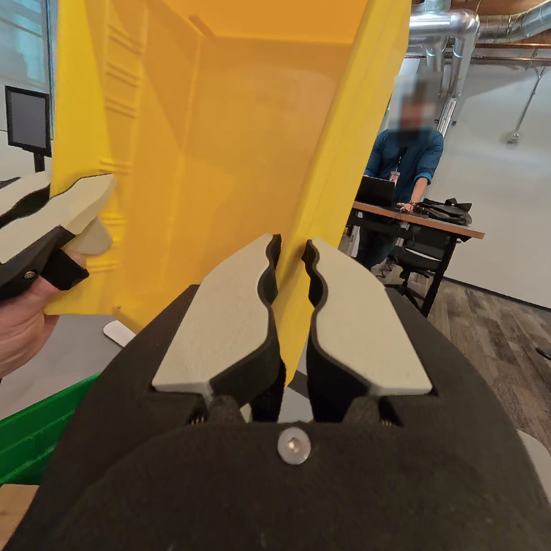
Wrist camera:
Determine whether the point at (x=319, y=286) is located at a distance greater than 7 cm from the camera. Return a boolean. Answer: true
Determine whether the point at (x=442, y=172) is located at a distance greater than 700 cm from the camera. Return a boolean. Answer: false
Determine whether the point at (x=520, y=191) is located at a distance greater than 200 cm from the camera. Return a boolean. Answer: true
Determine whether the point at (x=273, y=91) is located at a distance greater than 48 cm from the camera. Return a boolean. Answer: false
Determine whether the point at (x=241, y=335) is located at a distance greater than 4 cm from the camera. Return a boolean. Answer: true
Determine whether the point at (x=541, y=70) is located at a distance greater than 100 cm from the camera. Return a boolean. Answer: true
